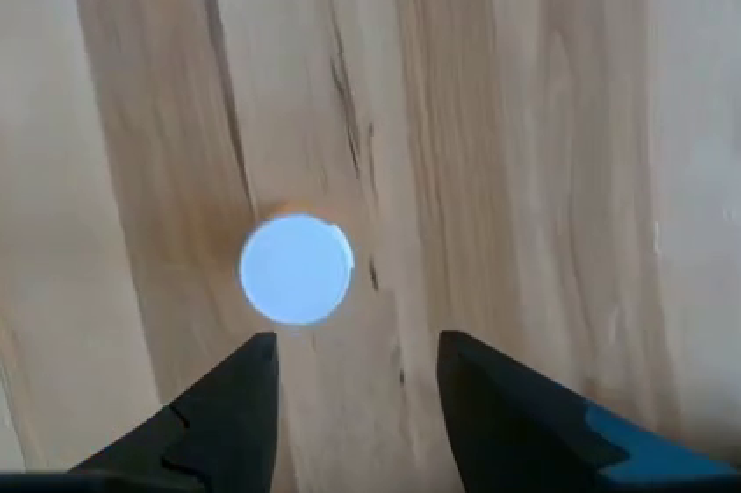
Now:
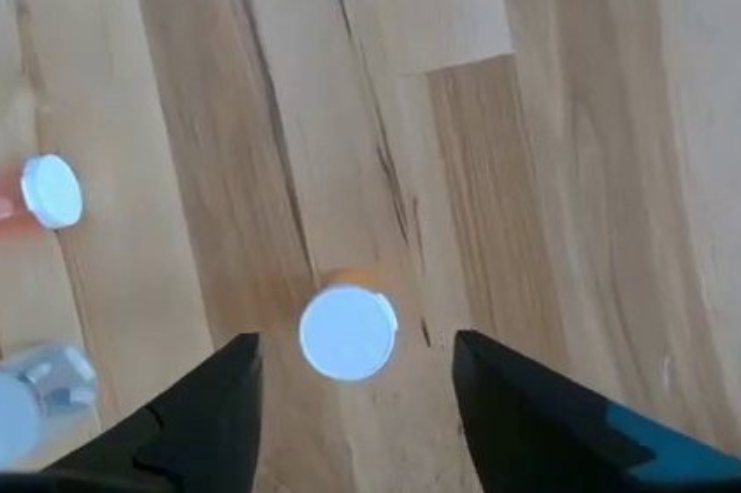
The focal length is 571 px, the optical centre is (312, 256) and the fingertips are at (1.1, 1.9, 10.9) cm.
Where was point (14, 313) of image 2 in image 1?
out of view
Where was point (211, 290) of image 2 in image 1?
[132, 219]
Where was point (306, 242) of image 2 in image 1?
[245, 169]
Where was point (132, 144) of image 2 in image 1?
[36, 36]
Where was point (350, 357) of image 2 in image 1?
[296, 299]
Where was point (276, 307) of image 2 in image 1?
[209, 241]
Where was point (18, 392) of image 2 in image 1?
out of view
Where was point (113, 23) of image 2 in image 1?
out of view
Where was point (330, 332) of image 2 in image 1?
[276, 270]
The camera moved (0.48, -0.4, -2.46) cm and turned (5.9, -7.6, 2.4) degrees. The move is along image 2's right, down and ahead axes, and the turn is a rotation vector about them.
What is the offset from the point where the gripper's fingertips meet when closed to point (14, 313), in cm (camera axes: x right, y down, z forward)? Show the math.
Match in image 1: out of view, so can't triangulate
Depth by eye ≈ 23.2 cm
Right of the camera = (x - centre x) · depth / focal length = (14 - 312) · 23.2 / 571 = -12.1 cm
Down from the camera = (y - centre y) · depth / focal length = (313 - 256) · 23.2 / 571 = 2.3 cm
From the fingertips = (right, down, depth) - fingertips = (-12.1, 2.3, 23.2) - (1.1, 1.9, 10.9) = (-13.2, 0.4, 12.3) cm
Would closing now pinch that exact spot? no
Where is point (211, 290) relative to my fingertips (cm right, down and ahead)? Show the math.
Match in image 1: (132, 219)
Lens distortion: small
Corrected for the turn = (132, 219) rotated by (-5.9, 7.6, -2.4) degrees = (212, 284)
Parallax in y = 284 - 290 = -6 px, too small to triangulate
Depth by eye ≈ 22.4 cm
Right of the camera = (x - centre x) · depth / focal length = (211 - 312) · 22.4 / 571 = -4.0 cm
Down from the camera = (y - centre y) · depth / focal length = (290 - 256) · 22.4 / 571 = 1.3 cm
From the fingertips = (right, down, depth) - fingertips = (-4.0, 1.3, 22.4) - (1.1, 1.9, 10.9) = (-5.1, -0.6, 11.5) cm
Would closing now pinch that exact spot? no
